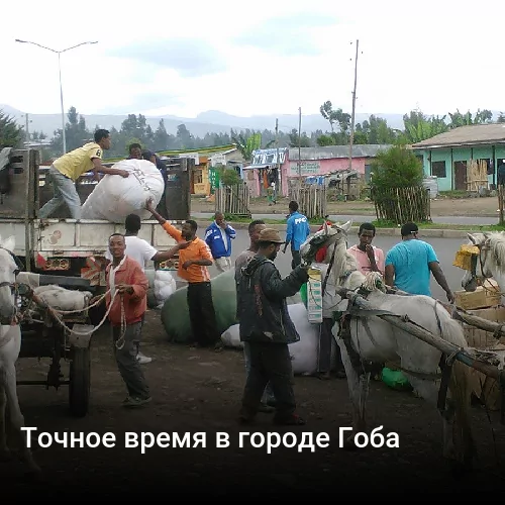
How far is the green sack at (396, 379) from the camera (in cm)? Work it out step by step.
Edge pixels: (380, 376), (410, 383)
Physical size ≈ 30.4 cm
Apparent size = √((410 - 380)² + (383 - 376)²) = 31 px
Focal length ≈ 810 px
Depth = focal length × physical size / apparent size = 810 × 30.4 / 31 = 794.3 cm
